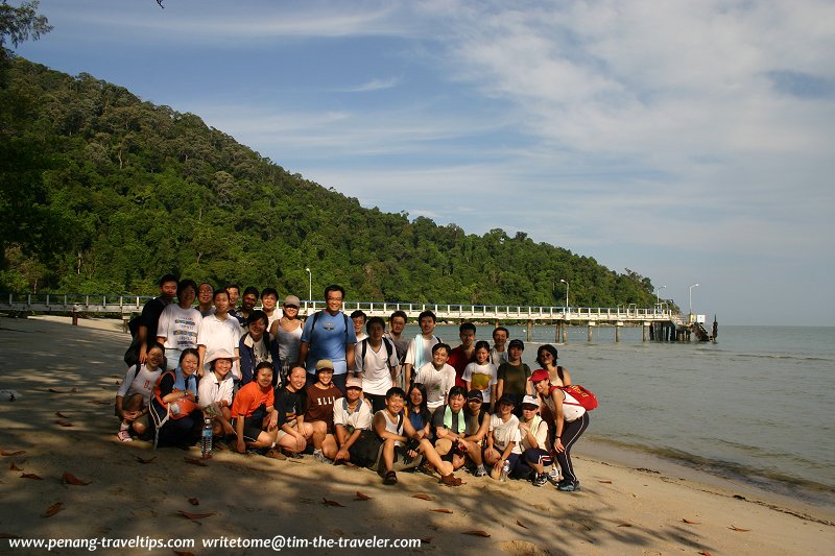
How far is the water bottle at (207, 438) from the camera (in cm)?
586.3
